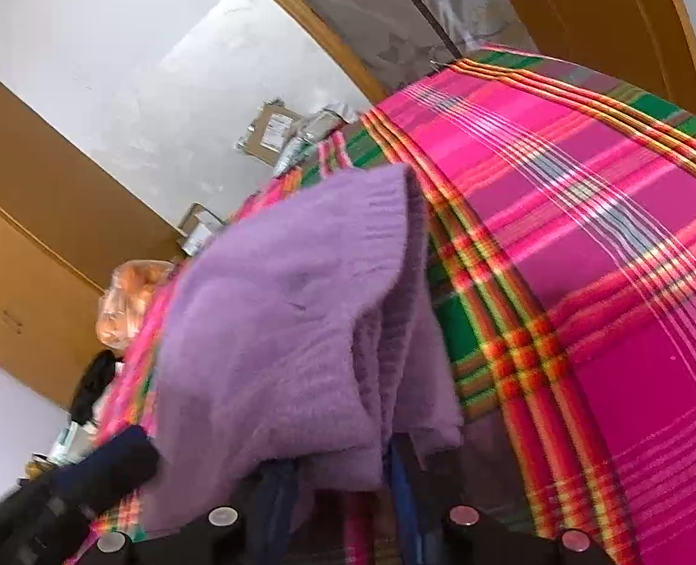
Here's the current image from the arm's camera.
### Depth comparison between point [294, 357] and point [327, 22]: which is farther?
point [327, 22]

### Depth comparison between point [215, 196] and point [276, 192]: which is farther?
point [215, 196]

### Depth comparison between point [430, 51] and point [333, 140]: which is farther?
point [430, 51]

